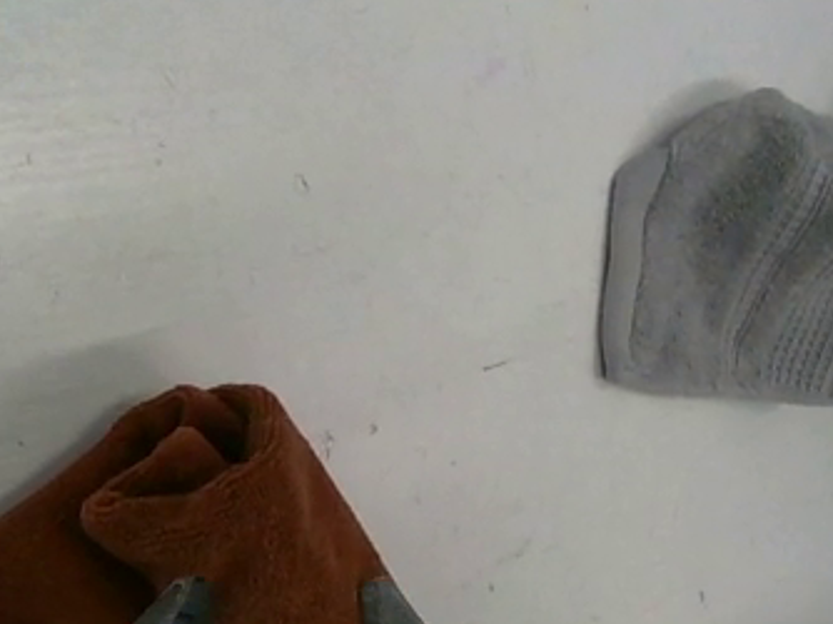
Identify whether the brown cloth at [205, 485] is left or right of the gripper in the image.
Left.
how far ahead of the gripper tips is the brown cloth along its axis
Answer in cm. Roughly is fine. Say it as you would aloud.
Four centimetres.
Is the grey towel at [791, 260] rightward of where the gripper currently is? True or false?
True.
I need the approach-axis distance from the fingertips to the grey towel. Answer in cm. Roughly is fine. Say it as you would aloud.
Eighteen centimetres.
